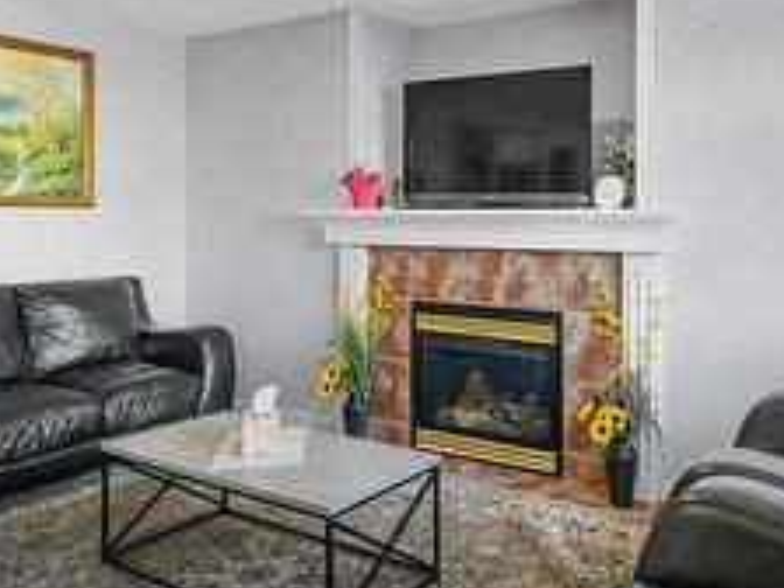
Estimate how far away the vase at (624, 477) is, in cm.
311.5
